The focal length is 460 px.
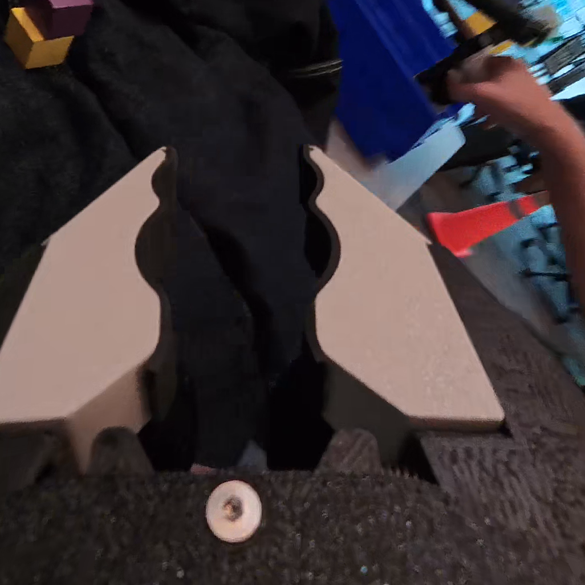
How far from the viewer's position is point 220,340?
0.25 metres

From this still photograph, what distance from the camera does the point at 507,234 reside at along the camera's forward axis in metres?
3.68

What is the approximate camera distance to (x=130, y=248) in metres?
0.09

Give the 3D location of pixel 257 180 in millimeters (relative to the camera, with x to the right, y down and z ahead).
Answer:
(-24, -75, 285)

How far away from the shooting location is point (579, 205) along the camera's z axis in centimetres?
49.5

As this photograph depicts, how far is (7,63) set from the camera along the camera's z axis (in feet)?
0.68

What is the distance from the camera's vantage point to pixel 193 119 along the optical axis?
27.9cm

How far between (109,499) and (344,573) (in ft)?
0.08

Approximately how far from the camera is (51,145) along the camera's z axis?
0.713 feet

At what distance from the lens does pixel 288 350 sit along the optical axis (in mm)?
290

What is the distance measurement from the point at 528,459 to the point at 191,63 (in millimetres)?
314

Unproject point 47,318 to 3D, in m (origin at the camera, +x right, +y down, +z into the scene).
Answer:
(-0.042, 0.003, 0.076)

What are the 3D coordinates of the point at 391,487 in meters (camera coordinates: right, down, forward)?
(0.010, 0.020, 0.059)

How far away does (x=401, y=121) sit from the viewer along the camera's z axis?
0.48 meters
